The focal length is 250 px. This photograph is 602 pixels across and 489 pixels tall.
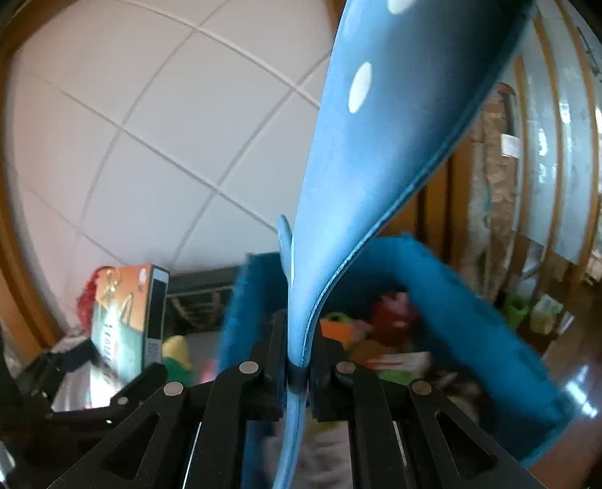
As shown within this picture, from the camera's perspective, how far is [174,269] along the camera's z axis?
801 mm

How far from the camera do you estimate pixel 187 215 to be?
0.75 metres

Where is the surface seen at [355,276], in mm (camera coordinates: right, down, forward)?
(137, 80, 610)

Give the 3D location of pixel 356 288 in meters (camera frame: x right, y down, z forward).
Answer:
(0.144, 0.112, 0.620)

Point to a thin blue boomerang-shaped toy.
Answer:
[381,142]

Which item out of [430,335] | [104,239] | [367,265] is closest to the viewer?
[430,335]

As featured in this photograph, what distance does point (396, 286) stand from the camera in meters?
0.61

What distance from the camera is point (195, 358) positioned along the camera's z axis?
25.01 inches

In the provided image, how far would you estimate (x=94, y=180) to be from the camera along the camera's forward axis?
24.48 inches

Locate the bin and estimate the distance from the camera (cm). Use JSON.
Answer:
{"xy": [461, 301], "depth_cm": 34.3}

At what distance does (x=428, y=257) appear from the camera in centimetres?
45.8

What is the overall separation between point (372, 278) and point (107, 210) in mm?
900

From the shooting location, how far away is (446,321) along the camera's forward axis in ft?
1.26

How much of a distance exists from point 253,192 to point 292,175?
0.447 ft

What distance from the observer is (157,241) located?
0.76 meters

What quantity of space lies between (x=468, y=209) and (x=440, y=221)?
0.16 m

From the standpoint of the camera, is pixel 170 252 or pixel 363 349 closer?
pixel 363 349

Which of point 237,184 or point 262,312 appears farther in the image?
point 237,184

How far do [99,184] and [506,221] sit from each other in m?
1.61
